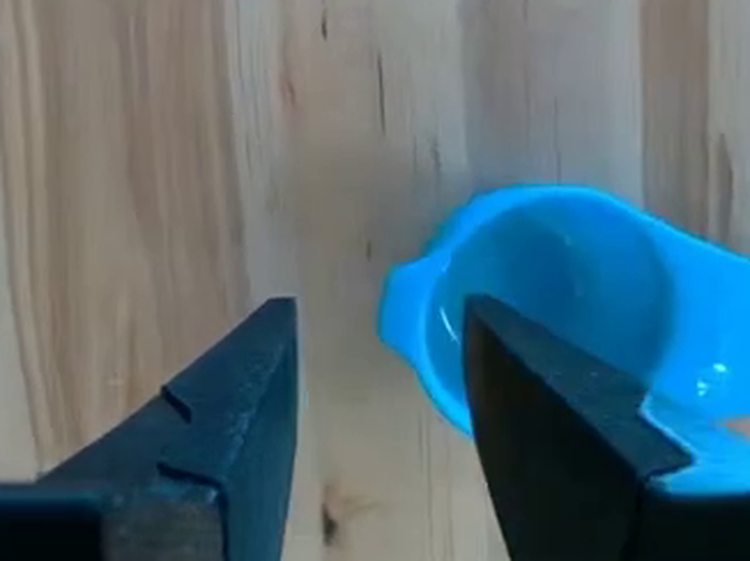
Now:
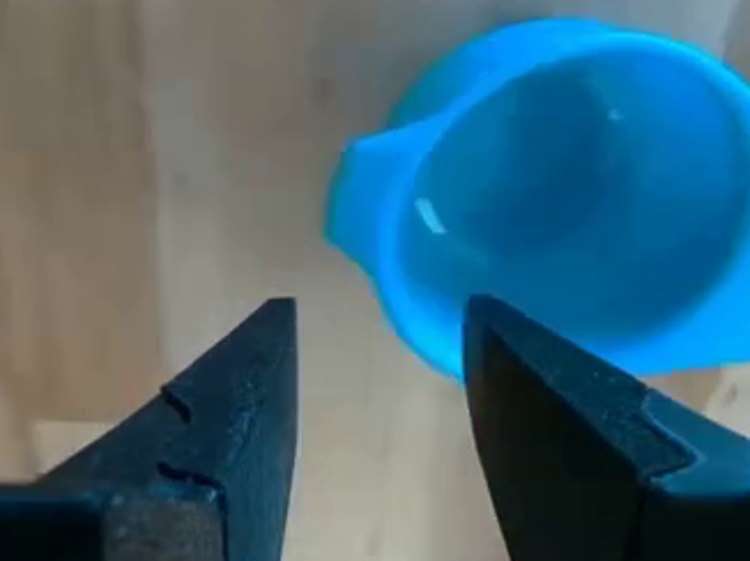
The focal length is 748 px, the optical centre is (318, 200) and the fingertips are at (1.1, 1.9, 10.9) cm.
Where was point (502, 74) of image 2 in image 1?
[478, 218]
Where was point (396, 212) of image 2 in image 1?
[424, 315]
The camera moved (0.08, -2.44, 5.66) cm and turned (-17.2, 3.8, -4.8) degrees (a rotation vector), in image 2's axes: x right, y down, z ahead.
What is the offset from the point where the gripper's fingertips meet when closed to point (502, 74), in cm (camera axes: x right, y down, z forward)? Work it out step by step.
Match in image 1: (478, 218)
Lens distortion: small
Corrected for the turn = (478, 218) rotated by (17.2, -3.8, 4.8) degrees = (439, 1)
Parallax in y = 1 - 74 = -73 px
Pixels from centre = 1 - 200 = -199 px
Depth = (focal length · move down - pixels from centre · move ahead) / parallax = (748 · (-2.44) - (-199) · 5.66) / (-73) = (-1825.12 - (-1126.34)) / (-73) = -698.78 / (-73) = 9.6 cm
Right of the camera = (x - centre x) · depth / focal length = (502 - 318) · 9.6 / 748 = 2.4 cm
Down from the camera = (y - centre y) · depth / focal length = (74 - 200) · 9.6 / 748 = -1.6 cm
Offset = (right, down, depth) - fingertips = (2.4, -1.6, 9.6) - (1.1, 1.9, 10.9) = (1.3, -3.5, -1.3) cm
Between the fingers? no
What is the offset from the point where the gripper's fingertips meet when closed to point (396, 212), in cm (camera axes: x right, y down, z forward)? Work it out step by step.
Match in image 1: (424, 315)
Lens distortion: small
Corrected for the turn = (424, 315) rotated by (17.2, -3.8, 4.8) degrees = (373, 95)
Parallax in y = 95 - 212 = -117 px
Pixels from centre = 95 - 200 = -105 px
Depth = (focal length · move down - pixels from centre · move ahead) / parallax = (748 · (-2.44) - (-105) · 5.66) / (-117) = (-1825.12 - (-594.3)) / (-117) = -1230.82 / (-117) = 10.5 cm
Right of the camera = (x - centre x) · depth / focal length = (396 - 318) · 10.5 / 748 = 1.1 cm
Down from the camera = (y - centre y) · depth / focal length = (212 - 200) · 10.5 / 748 = 0.2 cm
Offset = (right, down, depth) - fingertips = (1.1, 0.2, 10.5) - (1.1, 1.9, 10.9) = (0.0, -1.7, -0.4) cm
Between the fingers? maybe
